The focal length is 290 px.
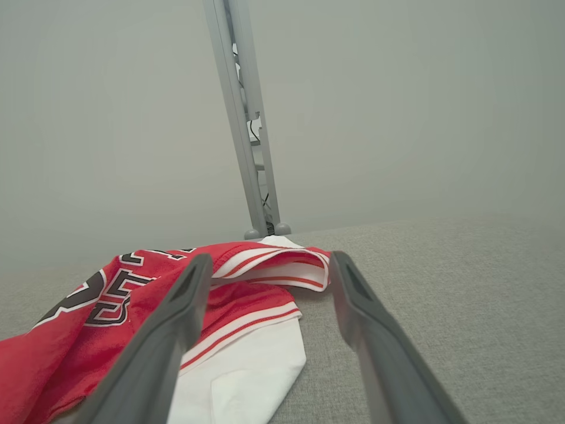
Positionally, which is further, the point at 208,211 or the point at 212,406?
the point at 208,211

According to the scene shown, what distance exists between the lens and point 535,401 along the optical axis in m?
0.16

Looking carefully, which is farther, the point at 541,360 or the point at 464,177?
the point at 464,177

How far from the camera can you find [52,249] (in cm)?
67.9

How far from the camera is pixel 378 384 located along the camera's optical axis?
6.3cm

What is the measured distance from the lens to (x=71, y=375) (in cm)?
18.7

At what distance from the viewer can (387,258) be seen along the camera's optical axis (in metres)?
0.31

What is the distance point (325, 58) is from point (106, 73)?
411 millimetres

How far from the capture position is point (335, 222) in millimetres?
698

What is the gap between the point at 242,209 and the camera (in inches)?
26.43

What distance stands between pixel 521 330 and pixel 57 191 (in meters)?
0.81

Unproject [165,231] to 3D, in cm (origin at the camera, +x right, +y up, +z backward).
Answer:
(-28.2, -4.5, -67.8)

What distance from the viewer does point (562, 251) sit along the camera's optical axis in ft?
0.97

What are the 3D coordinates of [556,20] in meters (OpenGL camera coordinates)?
(0.484, 0.339, -0.538)

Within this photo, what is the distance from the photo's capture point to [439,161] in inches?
25.27

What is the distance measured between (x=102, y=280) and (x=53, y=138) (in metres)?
0.53

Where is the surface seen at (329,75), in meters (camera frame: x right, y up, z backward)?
(0.087, 0.254, -0.571)

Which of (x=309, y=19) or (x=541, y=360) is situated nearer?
(x=541, y=360)

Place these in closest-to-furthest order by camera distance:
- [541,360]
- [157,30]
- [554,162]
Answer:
[541,360] < [157,30] < [554,162]

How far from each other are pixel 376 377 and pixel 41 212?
2.694 ft

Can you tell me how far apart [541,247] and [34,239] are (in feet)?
3.10

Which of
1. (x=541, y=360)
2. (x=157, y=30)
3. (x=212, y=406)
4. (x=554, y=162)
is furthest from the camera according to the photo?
(x=554, y=162)

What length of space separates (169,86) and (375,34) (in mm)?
386
